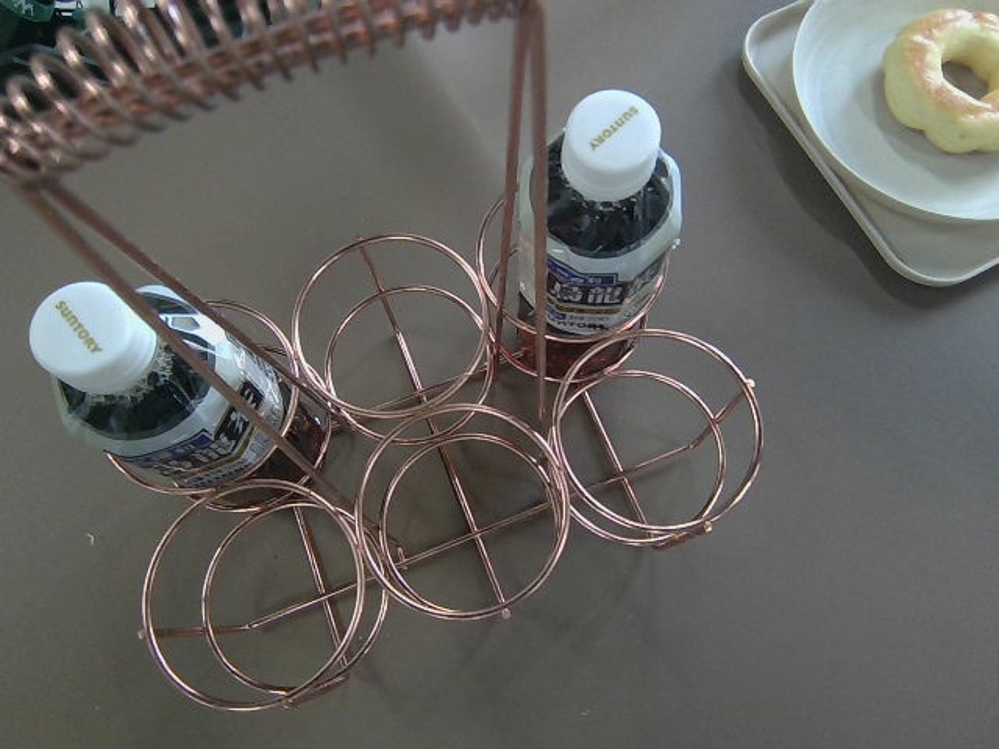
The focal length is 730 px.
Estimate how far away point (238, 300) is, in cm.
44.6
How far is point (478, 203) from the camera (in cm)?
46.5
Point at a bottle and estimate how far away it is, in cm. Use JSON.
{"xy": [615, 217], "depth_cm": 25.1}
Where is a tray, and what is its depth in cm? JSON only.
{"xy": [938, 253], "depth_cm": 44.3}
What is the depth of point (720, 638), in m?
0.38
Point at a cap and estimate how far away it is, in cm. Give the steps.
Location: (612, 128)
Opposite edges: (602, 201), (620, 91)
Size in pixels = √((620 − 602)² + (201 − 91)²) = 111 px
Physical size ≈ 3.4 cm
Depth = focal length × physical size ÷ size in pixels = 730 × 3.4 ÷ 111 = 22.4 cm
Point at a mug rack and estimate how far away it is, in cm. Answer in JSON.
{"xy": [144, 53], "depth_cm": 11.2}
